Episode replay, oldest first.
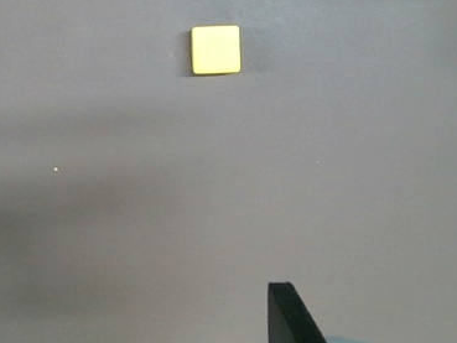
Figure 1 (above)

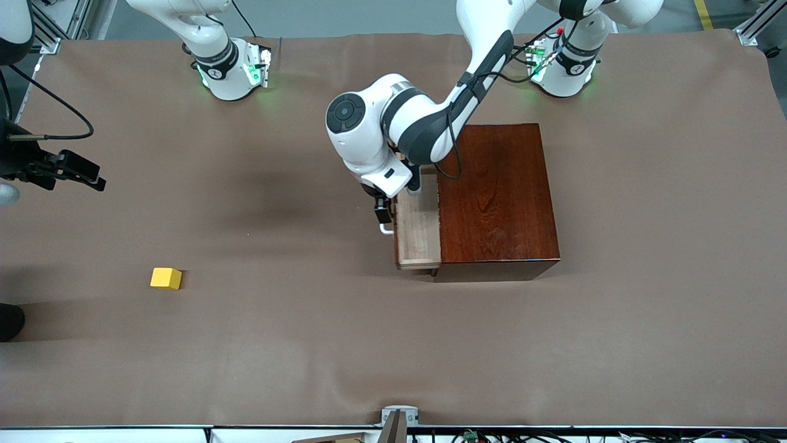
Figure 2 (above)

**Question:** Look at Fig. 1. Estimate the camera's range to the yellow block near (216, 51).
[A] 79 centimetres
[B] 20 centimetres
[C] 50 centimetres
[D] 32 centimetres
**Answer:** [C]

